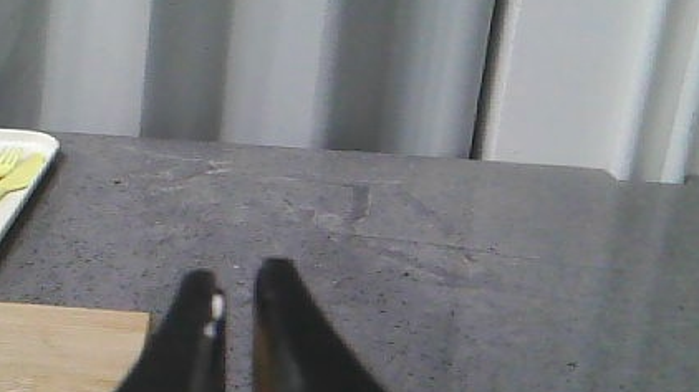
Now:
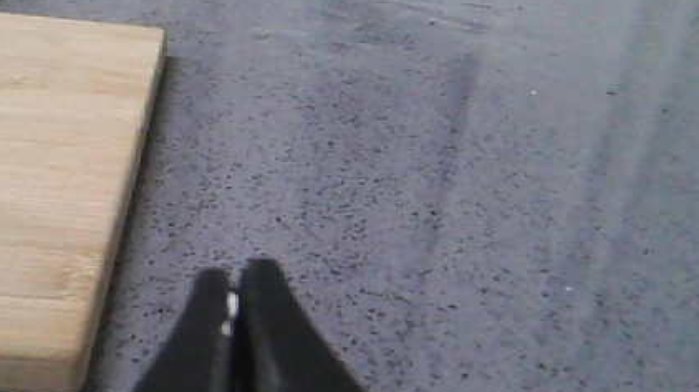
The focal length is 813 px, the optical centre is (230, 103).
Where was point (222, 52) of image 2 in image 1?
hidden
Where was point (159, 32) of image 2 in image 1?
[145, 318]
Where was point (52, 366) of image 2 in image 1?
out of view
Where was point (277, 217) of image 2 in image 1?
out of view
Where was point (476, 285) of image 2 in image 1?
out of view
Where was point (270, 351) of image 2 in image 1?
on the gripper
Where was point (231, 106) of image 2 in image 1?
out of view
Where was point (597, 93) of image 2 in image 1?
[559, 364]
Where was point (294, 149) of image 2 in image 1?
out of view
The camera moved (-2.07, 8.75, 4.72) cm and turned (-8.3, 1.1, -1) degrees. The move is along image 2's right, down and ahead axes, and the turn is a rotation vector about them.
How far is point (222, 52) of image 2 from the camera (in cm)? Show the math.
Match in image 1: hidden, so can't triangulate
Depth by eye ≈ 44.3 cm
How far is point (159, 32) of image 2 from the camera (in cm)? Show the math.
Match in image 1: (145, 318)
Lens distortion: small
Corrected for the turn = (145, 318) rotated by (8.3, -1.1, 1) degrees = (129, 195)
Shift in y = 195 - 32 = 163 px
Pixels from centre = 195 - 103 = 92 px
Depth = (focal length · move down - pixels from centre · move ahead) / shift = (813 · 8.75 - 92 · 4.72) / 163 = (7113.75 - 434.24) / 163 = 6679.51 / 163 = 41.0 cm
